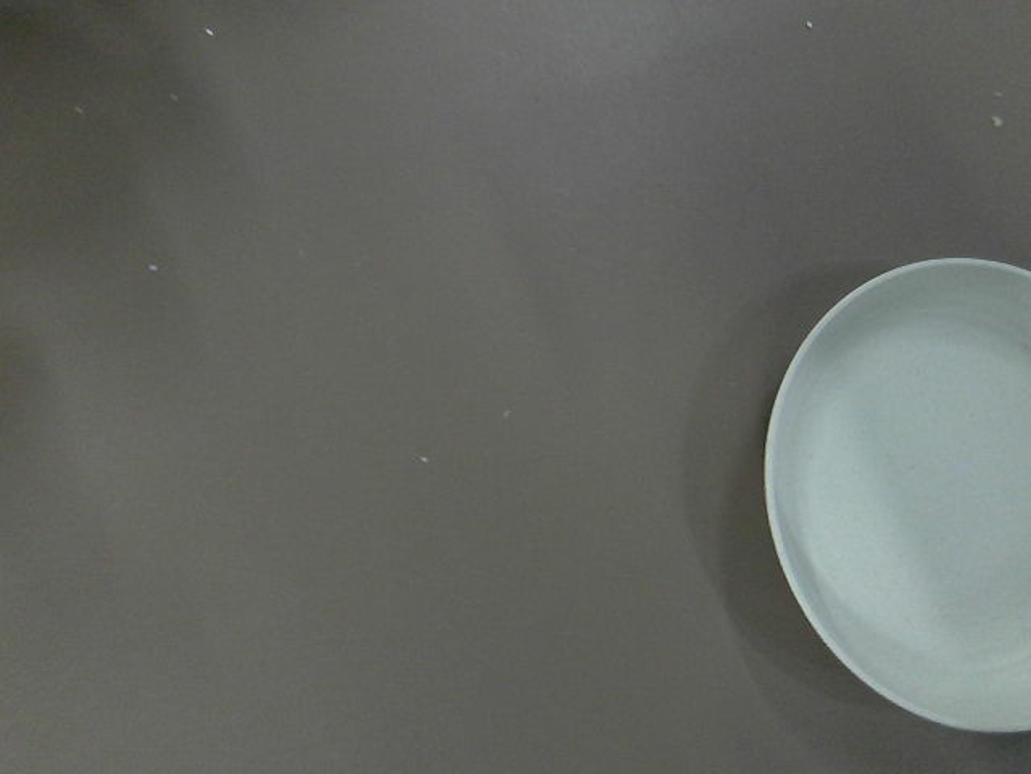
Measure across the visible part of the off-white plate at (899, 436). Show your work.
Real size ≈ 18.5 cm
Edge pixels: (898, 270), (898, 703)
Size in the image = 703 - 270 = 433 px
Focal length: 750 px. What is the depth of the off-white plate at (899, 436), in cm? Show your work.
Distance = focal length × real size / size in the image = 750 × 18.5 / 433 = 32.0 cm
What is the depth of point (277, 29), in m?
0.346
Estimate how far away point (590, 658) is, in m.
0.317
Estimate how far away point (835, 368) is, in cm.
34.1
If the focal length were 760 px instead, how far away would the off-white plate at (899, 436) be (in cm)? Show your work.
Distance = focal length × real size / size in the image = 760 × 18.5 / 433 = 32.5 cm
